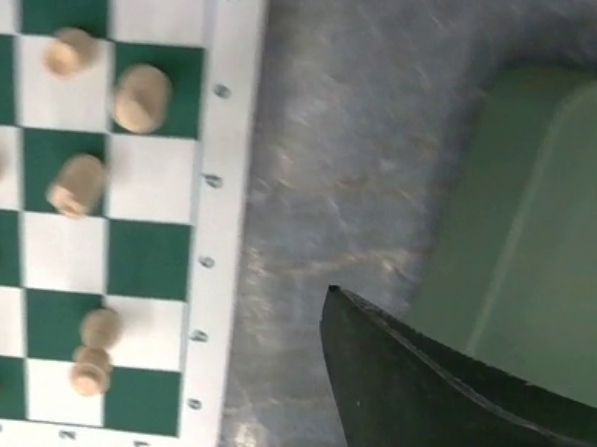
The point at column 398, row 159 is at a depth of 11.2in.
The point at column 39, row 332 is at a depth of 11.4in.
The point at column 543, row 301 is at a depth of 12.4in.
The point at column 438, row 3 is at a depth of 10.4in.
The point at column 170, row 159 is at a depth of 10.6in.
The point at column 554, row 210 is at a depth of 11.8in.
